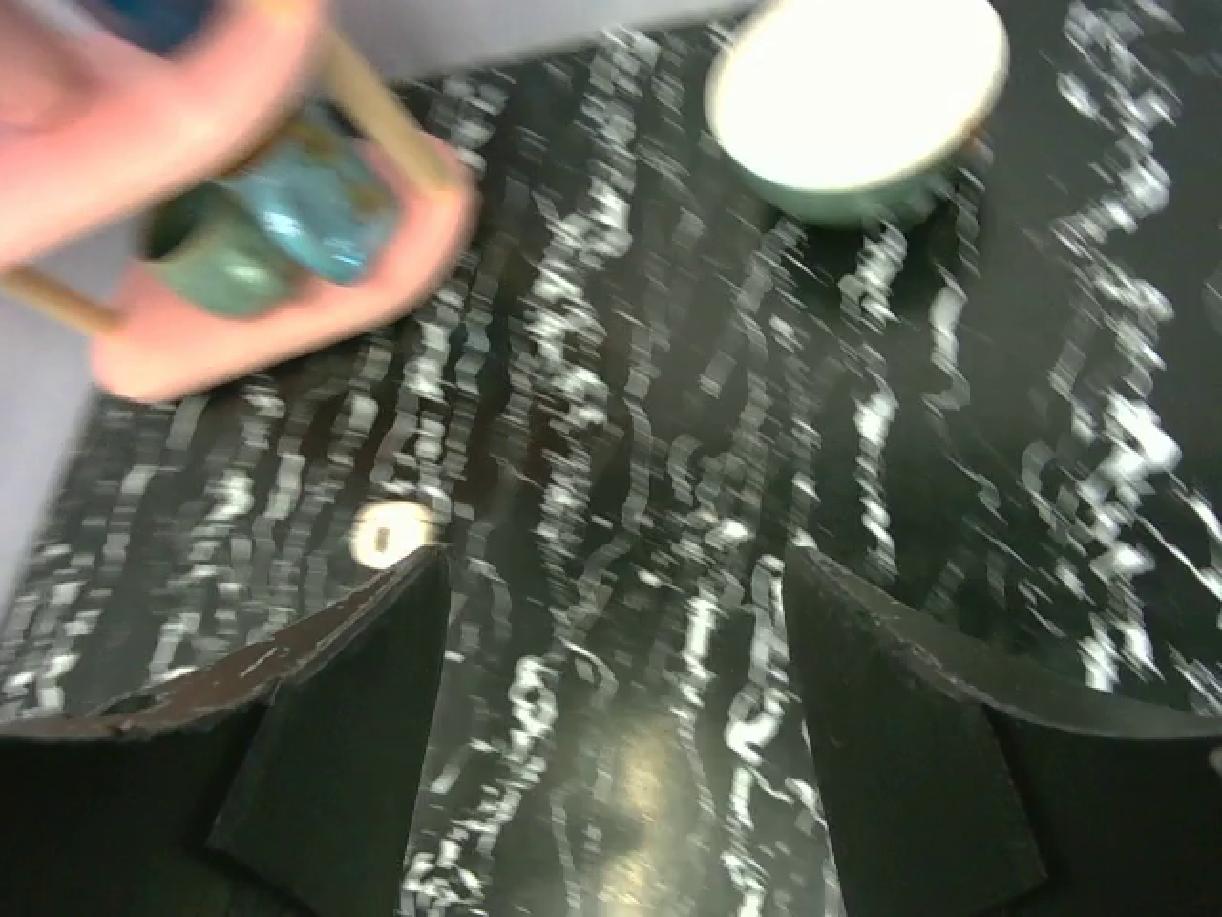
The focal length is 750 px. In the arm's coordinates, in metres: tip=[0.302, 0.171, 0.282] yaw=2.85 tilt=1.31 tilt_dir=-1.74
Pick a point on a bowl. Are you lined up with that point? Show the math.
Bowl: at (846, 106)
Where the gripper would land if it went straight down: (827, 702)
Gap right in the image ≈ 0.058 m
Gap up in the image ≈ 0.342 m
Image right, in the arm's axes = (cos(yaw), sin(yaw)) = (cos(2.85), sin(2.85)) = (-0.958, 0.287)
Image up, in the arm's axes = (-sin(yaw), cos(yaw)) = (-0.287, -0.958)
Move = gap right × image right + gap up × image up = 0.058 × (-0.958, 0.287) + 0.342 × (-0.287, -0.958) = (-0.154, -0.311) m
New position = tip + move = (0.302, 0.171) + (-0.154, -0.311) = (0.148, -0.140) m
Length of the move = √((-0.154)² + (-0.311)²) = 0.347 m
Lined up (within 0.02 m)? 0.347 ≥ 0.02, so no
